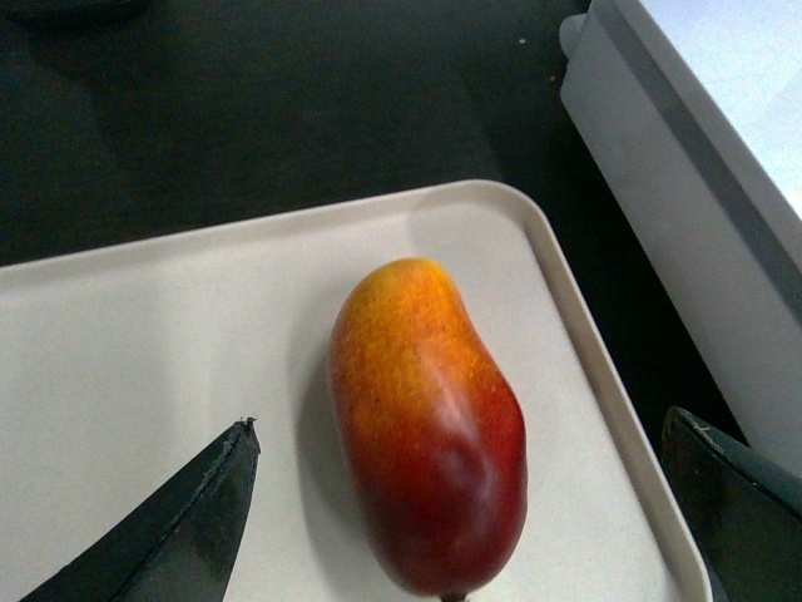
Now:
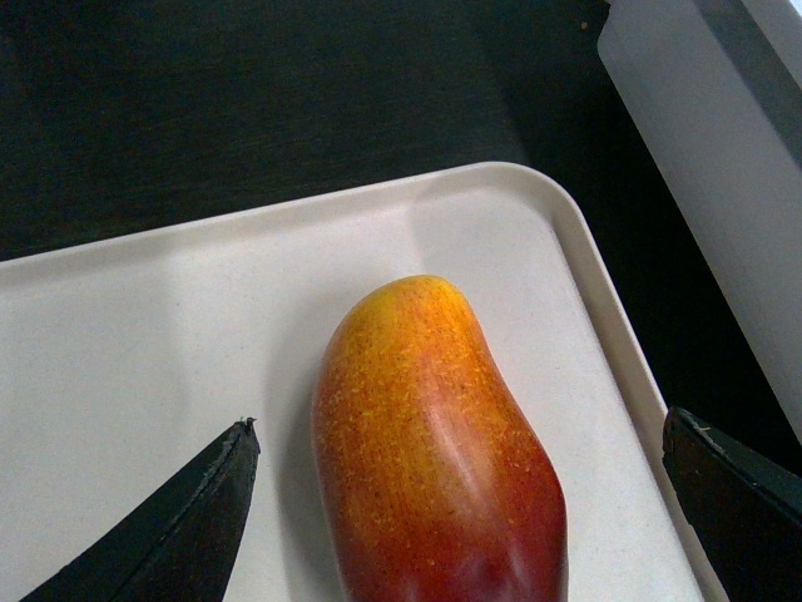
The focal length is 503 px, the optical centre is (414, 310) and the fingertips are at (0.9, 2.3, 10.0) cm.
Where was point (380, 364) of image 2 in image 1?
[381, 312]
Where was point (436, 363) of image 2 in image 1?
[424, 311]
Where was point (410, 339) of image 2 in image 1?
[404, 295]
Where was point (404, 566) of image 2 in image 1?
[396, 449]
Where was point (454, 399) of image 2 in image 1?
[436, 336]
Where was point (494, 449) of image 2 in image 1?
[466, 372]
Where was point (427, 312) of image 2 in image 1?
[418, 278]
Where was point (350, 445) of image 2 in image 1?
[357, 369]
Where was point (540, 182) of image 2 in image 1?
[515, 196]
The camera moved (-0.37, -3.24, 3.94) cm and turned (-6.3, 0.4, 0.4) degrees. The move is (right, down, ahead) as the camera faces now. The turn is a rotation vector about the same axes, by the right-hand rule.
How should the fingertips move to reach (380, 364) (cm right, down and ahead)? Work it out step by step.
Same point in image 1: (381, 312)
Lens distortion: small
Without the rotation = (381, 312) rotated by (6.3, -0.4, -0.4) degrees = (377, 257)
Disparity in y = 257 - 364 = -107 px
Pixels from centre = 257 - 310 = -53 px
Depth = (focal length * move down - pixels from centre * move ahead) / disparity = (503 * (-3.24) - (-53) * 3.94) / (-107) = (-1629.72 - (-208.82)) / (-107) = -1420.9 / (-107) = 13.3 cm
Right of the camera = (x - centre x) * depth / focal length = (380 - 414) * 13.3 / 503 = -0.9 cm
Down from the camera = (y - centre y) * depth / focal length = (364 - 310) * 13.3 / 503 = 1.4 cm
From the fingertips = (right, down, depth) - fingertips = (-0.9, 1.4, 13.3) - (0.9, 2.3, 10.0) = (-1.8, -0.9, 3.3) cm
Between the fingers? no
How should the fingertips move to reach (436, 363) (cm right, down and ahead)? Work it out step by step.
Same point in image 1: (424, 311)
Lens distortion: small
Without the rotation = (424, 311) rotated by (6.3, -0.4, -0.4) degrees = (420, 255)
Disparity in y = 255 - 363 = -108 px
Pixels from centre = 255 - 310 = -55 px
Depth = (focal length * move down - pixels from centre * move ahead) / disparity = (503 * (-3.24) - (-55) * 3.94) / (-108) = (-1629.72 - (-216.7)) / (-108) = -1413.02 / (-108) = 13.1 cm
Right of the camera = (x - centre x) * depth / focal length = (436 - 414) * 13.1 / 503 = 0.6 cm
Down from the camera = (y - centre y) * depth / focal length = (363 - 310) * 13.1 / 503 = 1.4 cm
From the fingertips = (right, down, depth) - fingertips = (0.6, 1.4, 13.1) - (0.9, 2.3, 10.0) = (-0.3, -0.9, 3.1) cm
Between the fingers? no
